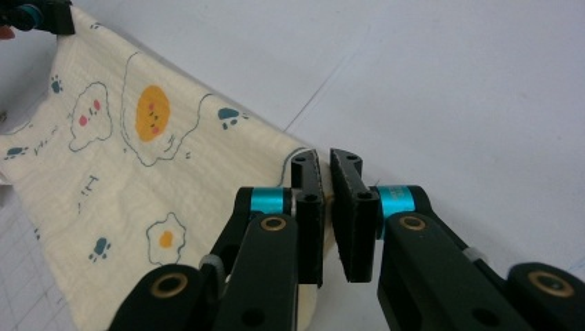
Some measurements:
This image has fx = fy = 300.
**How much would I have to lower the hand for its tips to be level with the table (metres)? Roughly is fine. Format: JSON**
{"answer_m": 0.03}

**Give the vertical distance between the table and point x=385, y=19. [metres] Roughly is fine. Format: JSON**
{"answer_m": 0.00}

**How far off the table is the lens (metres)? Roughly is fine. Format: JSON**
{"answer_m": 0.13}

